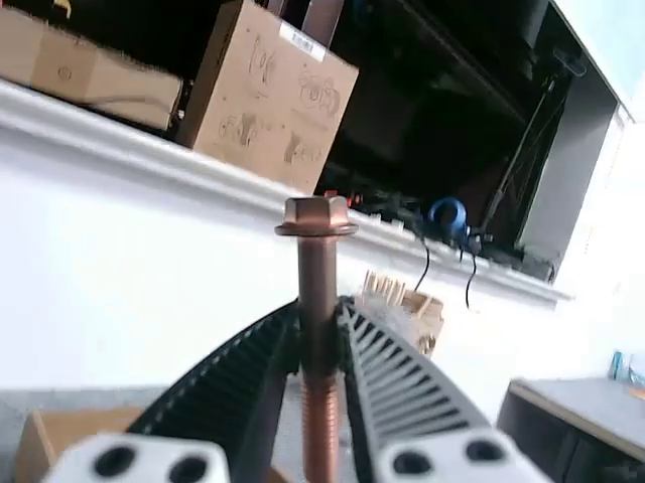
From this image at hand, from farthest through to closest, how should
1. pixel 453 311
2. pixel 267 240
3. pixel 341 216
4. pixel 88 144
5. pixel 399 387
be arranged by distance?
pixel 453 311 → pixel 267 240 → pixel 88 144 → pixel 341 216 → pixel 399 387

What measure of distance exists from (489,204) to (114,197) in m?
1.020

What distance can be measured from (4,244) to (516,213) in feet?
4.181

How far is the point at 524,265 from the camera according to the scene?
4.025 ft

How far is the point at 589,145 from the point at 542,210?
0.720ft

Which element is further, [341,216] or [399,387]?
[341,216]

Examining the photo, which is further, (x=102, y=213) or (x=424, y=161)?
(x=424, y=161)

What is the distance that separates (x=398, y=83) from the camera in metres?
0.954

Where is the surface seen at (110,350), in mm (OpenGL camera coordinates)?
(-242, -124, -523)

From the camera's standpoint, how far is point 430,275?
87.5 centimetres

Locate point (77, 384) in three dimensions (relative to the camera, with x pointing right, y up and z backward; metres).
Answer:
(-0.270, -0.157, -0.504)

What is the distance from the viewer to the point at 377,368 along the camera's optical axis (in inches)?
3.84

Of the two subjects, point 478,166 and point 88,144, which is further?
point 478,166

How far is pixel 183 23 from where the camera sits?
0.583 metres

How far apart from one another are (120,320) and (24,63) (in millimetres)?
283

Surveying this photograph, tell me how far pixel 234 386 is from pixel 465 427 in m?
0.046

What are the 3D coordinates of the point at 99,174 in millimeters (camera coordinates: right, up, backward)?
(-228, 70, -466)

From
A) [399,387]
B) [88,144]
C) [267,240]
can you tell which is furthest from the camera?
[267,240]

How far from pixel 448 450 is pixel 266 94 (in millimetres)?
560

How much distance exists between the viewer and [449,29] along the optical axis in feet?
3.214

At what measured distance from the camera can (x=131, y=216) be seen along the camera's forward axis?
50.0 cm

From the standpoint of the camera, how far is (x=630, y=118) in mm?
1349

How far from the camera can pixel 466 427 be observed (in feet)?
0.259
